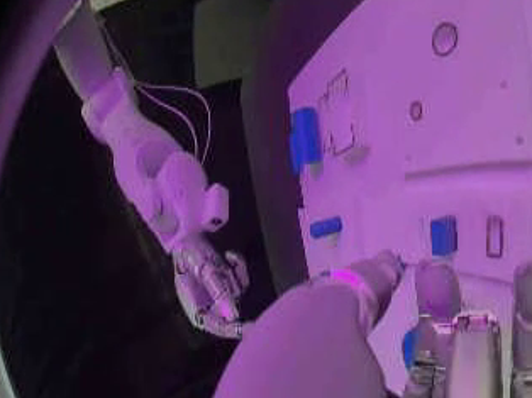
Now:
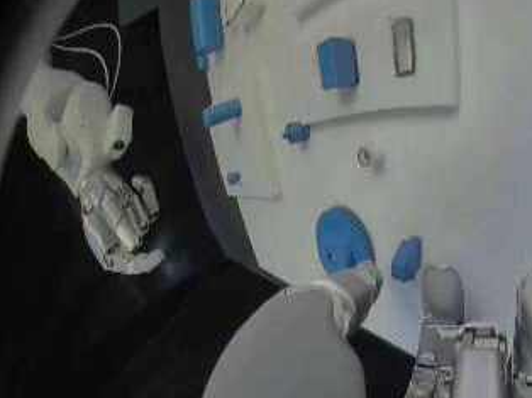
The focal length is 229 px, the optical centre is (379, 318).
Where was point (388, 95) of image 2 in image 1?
[479, 266]
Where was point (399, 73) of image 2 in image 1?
[489, 254]
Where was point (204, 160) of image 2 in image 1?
[285, 246]
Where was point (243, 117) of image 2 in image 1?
[342, 235]
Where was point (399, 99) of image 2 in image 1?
[487, 271]
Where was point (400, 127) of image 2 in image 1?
[485, 289]
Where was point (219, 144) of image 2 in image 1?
[311, 246]
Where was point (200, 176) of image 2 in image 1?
[278, 257]
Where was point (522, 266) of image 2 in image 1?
out of view
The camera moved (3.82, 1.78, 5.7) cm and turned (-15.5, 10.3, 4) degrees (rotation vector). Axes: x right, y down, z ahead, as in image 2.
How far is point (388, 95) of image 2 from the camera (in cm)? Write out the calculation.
In image 1: (479, 266)
Lens distortion: too large to triangulate
Depth ≈ 10.3 cm
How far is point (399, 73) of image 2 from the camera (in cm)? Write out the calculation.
In image 1: (489, 254)
Lens distortion: too large to triangulate
Depth ≈ 9.2 cm
